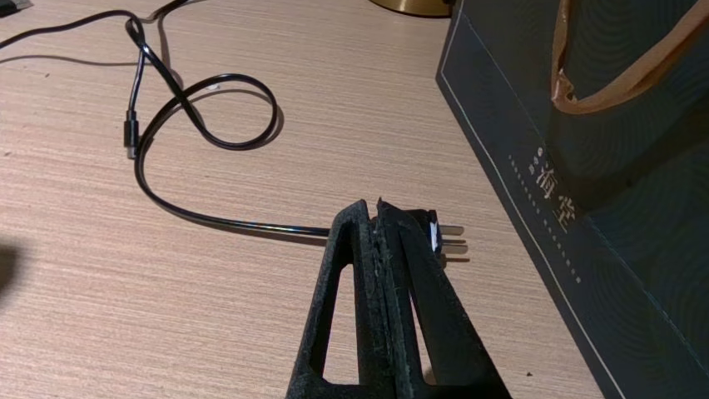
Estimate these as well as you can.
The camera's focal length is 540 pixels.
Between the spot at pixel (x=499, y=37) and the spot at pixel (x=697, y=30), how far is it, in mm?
From the spot at pixel (x=697, y=30) to the spot at pixel (x=499, y=37) it is 173 mm.

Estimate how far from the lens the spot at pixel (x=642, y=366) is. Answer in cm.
The z-distance from the camera to the spot at pixel (x=642, y=366) is 22 cm.

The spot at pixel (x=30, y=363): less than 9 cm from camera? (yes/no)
No

